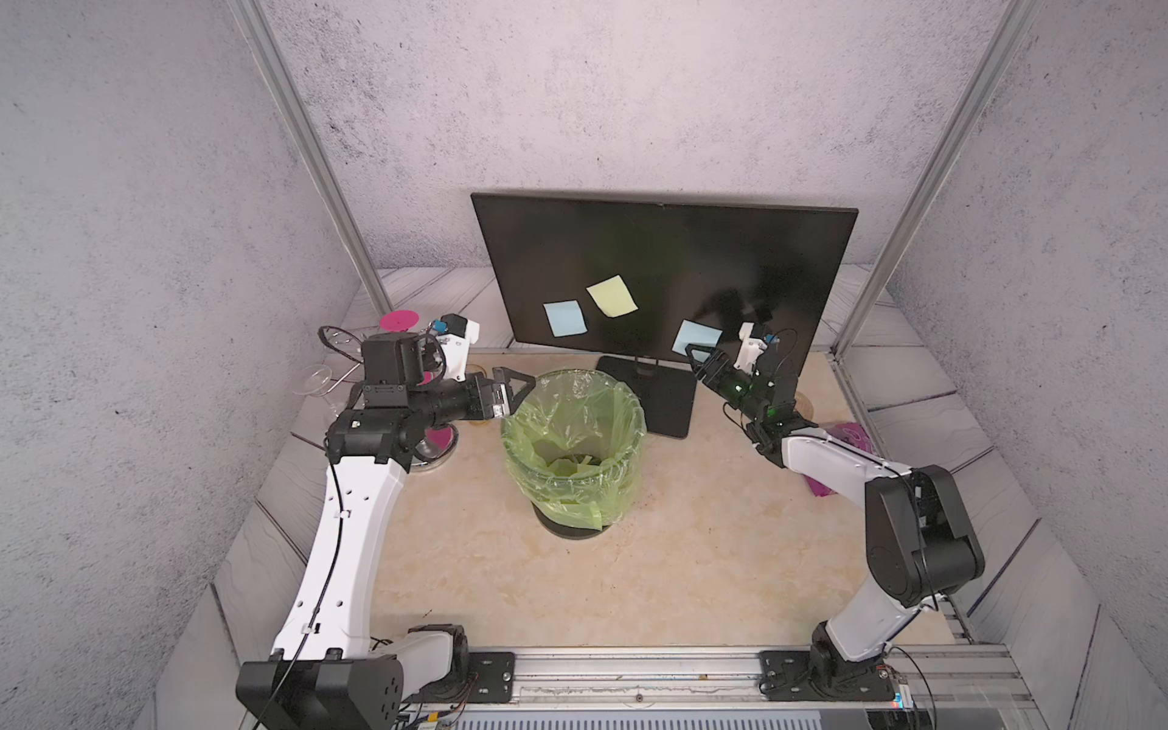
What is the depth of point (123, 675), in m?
0.529
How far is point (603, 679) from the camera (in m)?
0.756
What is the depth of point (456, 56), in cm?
77.0
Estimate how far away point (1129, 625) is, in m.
0.591
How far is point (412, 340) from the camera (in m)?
0.545
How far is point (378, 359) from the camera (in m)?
0.516
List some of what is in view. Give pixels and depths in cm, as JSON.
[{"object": "aluminium base rail", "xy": [996, 674], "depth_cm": 75.8}, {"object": "mesh bin green bag", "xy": [573, 437], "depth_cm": 89.2}]
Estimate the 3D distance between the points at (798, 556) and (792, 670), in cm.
20.0
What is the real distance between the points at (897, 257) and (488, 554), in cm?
107.9
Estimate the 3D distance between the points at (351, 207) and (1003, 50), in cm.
120.1
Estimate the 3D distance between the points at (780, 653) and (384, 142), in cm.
115.4
